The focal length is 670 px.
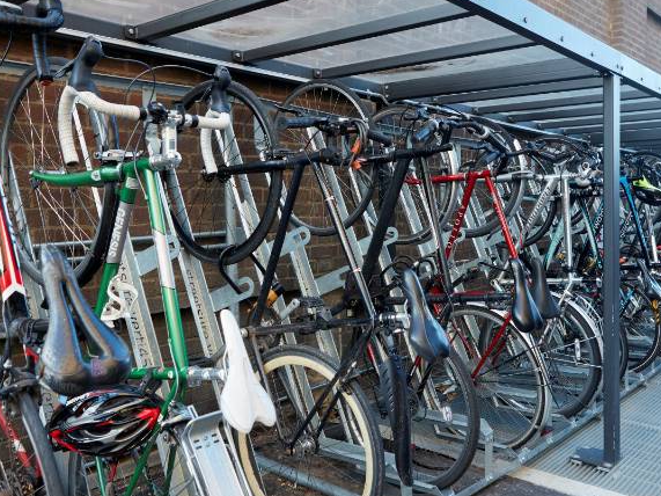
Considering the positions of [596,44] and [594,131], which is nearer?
[596,44]

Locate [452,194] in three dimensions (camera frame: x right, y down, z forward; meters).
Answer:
(0.68, -0.30, 3.74)

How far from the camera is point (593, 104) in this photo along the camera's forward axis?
185 inches

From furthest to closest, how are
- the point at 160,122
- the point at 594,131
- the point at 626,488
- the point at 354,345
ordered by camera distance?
the point at 594,131 → the point at 626,488 → the point at 354,345 → the point at 160,122

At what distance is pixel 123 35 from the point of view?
3085mm

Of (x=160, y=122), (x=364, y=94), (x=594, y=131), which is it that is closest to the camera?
(x=160, y=122)

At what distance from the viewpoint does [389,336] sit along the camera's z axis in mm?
2607

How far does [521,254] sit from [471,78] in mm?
1072

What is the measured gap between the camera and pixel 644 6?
8960mm

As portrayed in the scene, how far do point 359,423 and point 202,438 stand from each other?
0.70 m

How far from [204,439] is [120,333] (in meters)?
1.67

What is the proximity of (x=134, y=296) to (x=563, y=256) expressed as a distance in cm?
319

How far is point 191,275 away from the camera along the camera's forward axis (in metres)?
2.86

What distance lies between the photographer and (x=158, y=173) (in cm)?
210

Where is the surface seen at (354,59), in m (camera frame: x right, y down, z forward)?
(0.14, -1.06, 3.80)

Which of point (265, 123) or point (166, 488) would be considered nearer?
point (166, 488)

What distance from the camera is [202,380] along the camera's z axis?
197 cm

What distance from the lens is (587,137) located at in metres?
6.80

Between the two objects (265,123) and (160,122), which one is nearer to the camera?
(160,122)

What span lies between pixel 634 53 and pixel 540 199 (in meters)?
5.84

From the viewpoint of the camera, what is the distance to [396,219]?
5205 millimetres

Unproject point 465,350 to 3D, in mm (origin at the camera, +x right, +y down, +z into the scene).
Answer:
(731, 553, 3579)

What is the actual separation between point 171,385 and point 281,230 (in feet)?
2.87
